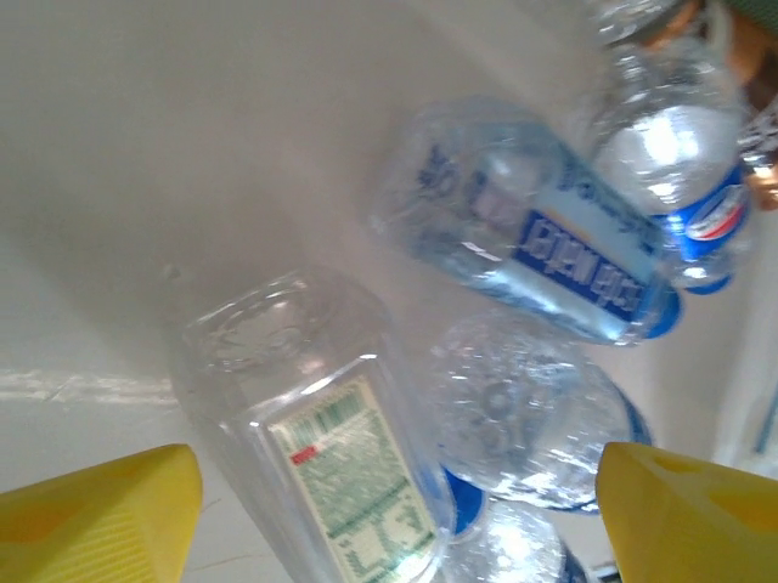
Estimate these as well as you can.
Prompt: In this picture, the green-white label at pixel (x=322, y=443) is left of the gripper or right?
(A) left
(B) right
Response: A

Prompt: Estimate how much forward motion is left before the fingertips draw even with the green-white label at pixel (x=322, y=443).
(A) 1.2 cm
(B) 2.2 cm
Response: B

